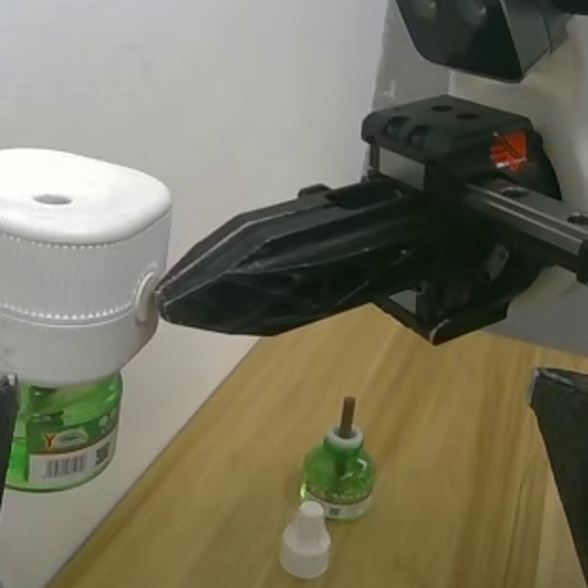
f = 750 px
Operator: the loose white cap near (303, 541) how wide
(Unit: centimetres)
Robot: ~2.6 centimetres
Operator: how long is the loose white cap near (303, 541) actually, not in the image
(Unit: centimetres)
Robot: ~4.3 centimetres
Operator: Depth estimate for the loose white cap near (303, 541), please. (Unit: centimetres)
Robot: ~40.2 centimetres
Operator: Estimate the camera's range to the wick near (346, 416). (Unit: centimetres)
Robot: ~42.3 centimetres
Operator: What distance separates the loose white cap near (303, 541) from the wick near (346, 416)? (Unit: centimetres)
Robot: ~7.3 centimetres
